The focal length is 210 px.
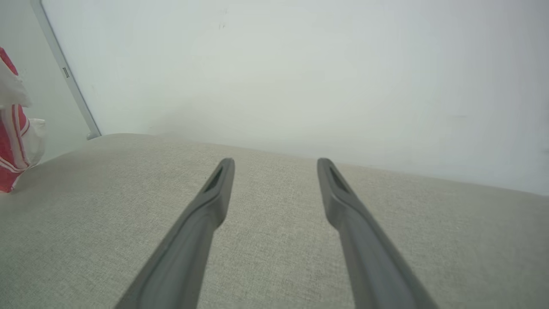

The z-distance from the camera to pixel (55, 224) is 11.4 inches.
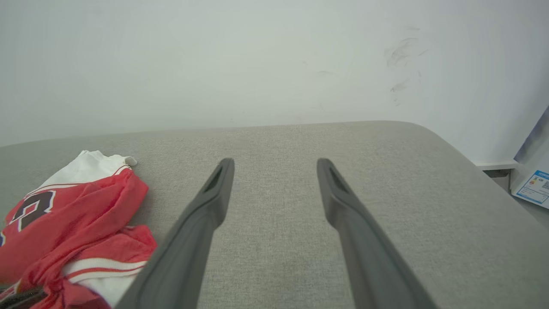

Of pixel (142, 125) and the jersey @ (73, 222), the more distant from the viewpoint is pixel (142, 125).
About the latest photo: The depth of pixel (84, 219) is 7.3 inches.
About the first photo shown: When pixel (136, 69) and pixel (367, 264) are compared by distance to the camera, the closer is pixel (367, 264).
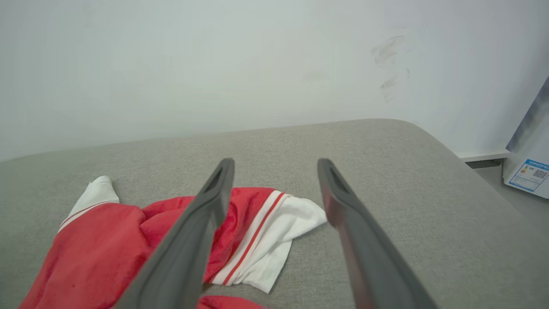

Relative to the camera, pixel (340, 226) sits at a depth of 3.2 inches.
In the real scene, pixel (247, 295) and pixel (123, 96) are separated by 25.1 inches, point to point.
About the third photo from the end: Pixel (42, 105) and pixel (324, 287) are 42.2 inches apart.
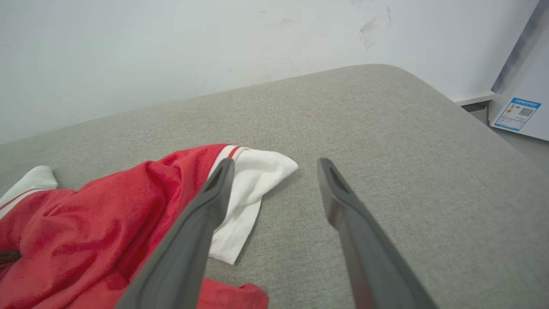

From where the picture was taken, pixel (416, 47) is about 23.1 inches away.
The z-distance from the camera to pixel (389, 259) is 2.5 inches.
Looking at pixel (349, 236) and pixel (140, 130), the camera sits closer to pixel (349, 236).
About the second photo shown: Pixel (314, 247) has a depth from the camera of 8.7 inches.
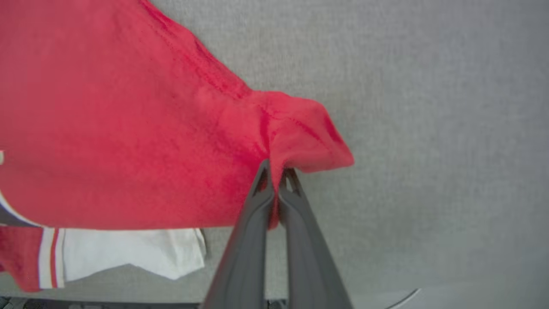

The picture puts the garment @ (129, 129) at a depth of 6.2 inches.
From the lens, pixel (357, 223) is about 6.1 inches away.
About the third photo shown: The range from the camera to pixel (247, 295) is 8.1 inches.
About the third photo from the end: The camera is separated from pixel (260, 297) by 8.0 inches.
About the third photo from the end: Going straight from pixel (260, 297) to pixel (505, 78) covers 35.1 inches.
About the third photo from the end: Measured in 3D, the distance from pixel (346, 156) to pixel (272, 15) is 15.0 inches.
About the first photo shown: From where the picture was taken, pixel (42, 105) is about 28.3 inches away.
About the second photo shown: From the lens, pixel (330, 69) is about 22.0 inches away.
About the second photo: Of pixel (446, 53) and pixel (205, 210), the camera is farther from pixel (446, 53).
